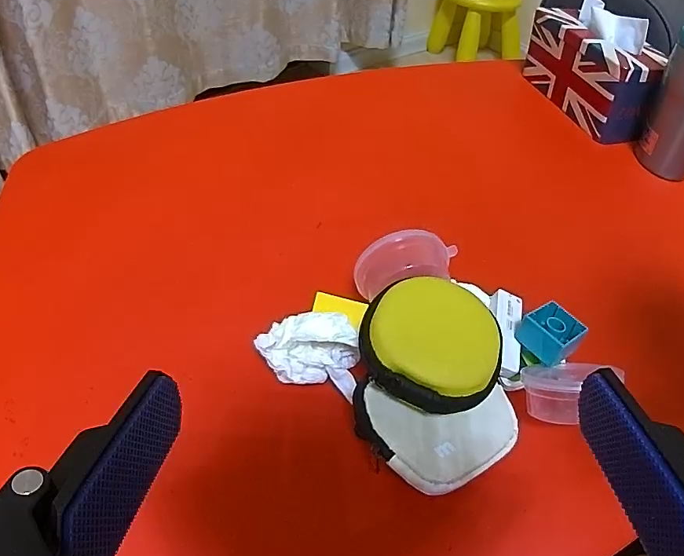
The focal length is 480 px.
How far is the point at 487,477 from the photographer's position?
23.9 centimetres

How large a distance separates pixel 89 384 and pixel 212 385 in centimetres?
8.4

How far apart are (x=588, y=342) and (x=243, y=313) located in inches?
9.10

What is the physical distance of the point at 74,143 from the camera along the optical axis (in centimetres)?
45.2

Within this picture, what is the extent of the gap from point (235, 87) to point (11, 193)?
0.938m

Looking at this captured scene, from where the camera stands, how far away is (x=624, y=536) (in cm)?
20.7

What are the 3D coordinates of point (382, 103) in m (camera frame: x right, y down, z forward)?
(0.042, -0.185, 0.489)

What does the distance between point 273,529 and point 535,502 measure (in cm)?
13.9

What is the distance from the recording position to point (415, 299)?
251 mm

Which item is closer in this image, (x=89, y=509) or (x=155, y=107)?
(x=89, y=509)

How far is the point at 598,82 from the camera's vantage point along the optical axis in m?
0.414

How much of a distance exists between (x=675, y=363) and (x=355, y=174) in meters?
0.298

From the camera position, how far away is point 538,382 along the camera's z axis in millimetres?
257

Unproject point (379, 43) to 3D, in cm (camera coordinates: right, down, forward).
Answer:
(10.8, -71.9, 136.1)

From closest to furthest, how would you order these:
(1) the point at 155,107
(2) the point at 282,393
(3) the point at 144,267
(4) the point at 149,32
(2) the point at 282,393 → (3) the point at 144,267 → (4) the point at 149,32 → (1) the point at 155,107

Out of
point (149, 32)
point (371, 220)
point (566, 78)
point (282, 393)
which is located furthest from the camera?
point (149, 32)

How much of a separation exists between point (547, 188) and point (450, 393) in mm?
258

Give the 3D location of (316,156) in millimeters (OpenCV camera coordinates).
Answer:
(-23, -109, 426)

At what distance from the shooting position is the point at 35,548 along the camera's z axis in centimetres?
5.4

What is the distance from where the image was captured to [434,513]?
8.97 inches

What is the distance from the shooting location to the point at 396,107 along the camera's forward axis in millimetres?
482

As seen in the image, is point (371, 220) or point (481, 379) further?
point (371, 220)

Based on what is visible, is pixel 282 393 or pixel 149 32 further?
pixel 149 32
